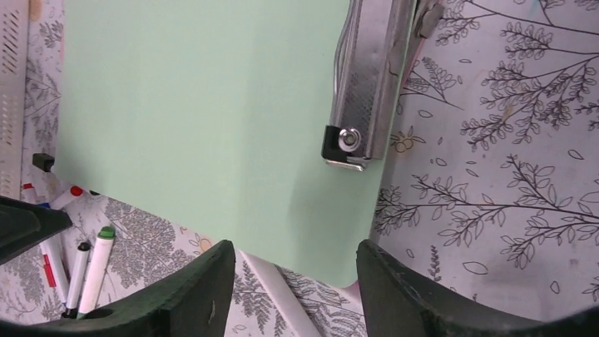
how far in front of the tool tip is the green clipboard at column 196, row 99, along the approach
Options: 5 inches | 7 inches
5 inches
The green clipboard at column 196, row 99 on the left side of the tool?
Options: Yes | No
Yes
